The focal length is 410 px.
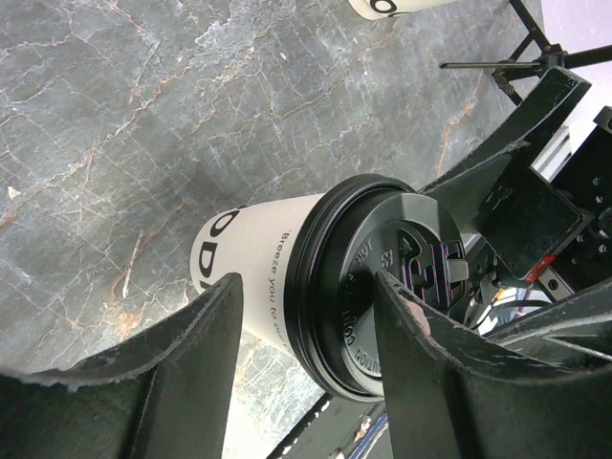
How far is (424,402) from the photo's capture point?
8.1 cm

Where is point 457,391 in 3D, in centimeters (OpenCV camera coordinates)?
(2.3, 2.5, 6.3)

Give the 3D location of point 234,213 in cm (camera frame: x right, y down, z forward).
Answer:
(-3.6, -0.8, 20.9)

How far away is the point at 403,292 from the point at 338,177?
0.624ft

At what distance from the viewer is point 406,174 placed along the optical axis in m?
0.359

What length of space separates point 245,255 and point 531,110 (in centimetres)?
16.3

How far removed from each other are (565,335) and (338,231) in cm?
10.6

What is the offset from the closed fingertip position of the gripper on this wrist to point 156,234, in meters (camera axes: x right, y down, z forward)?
(-0.078, -0.016, 0.066)

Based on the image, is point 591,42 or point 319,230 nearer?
point 319,230

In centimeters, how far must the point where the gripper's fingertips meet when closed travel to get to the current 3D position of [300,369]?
16.0

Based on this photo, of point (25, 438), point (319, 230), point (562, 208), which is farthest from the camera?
point (562, 208)

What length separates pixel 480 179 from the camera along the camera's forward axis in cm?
21.5

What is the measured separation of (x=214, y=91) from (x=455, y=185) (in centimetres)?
14.1

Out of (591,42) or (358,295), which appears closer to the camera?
(358,295)

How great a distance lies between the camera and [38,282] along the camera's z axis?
0.595ft

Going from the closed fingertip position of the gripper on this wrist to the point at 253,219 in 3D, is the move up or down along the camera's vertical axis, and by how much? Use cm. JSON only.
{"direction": "up", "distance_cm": 2.3}

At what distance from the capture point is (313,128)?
0.930 ft

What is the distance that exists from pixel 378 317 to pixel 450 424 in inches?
2.73

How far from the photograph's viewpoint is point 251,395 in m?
0.261

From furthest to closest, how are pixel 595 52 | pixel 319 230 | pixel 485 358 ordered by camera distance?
1. pixel 595 52
2. pixel 319 230
3. pixel 485 358

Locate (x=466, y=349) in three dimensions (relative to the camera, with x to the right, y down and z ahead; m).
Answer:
(0.031, 0.024, 0.080)

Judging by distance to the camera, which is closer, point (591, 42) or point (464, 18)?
point (464, 18)

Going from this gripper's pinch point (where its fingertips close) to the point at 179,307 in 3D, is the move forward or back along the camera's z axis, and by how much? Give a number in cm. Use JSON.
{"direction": "forward", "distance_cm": 7.6}

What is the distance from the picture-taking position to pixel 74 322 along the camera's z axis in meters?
0.191

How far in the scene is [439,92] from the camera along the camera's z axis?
38.6cm

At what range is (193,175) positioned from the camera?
22.7 centimetres
